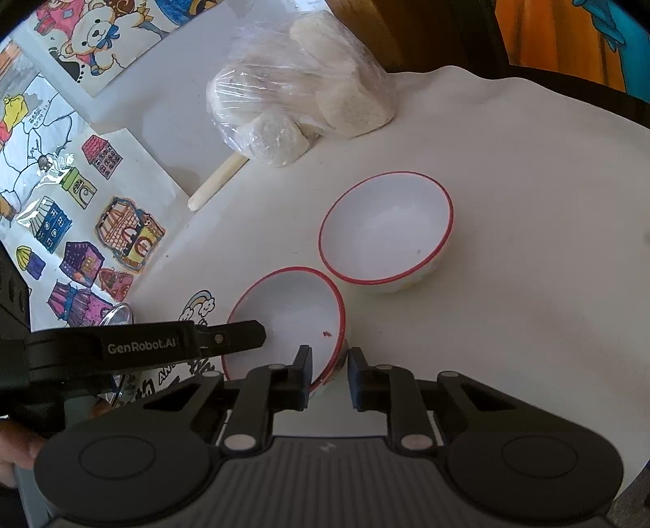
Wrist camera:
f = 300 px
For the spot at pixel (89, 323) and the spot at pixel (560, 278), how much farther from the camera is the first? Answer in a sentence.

The front-to-back separation from the spot at pixel (560, 278) back to the spot at pixel (89, 323) is 21.3 centimetres.

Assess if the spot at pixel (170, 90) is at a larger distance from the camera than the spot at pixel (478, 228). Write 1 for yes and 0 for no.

1

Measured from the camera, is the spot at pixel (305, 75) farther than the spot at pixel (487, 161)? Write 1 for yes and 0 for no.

1

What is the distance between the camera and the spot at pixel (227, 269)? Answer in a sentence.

The spot at pixel (227, 269) lies at roughly 29.9 centimetres from the camera.

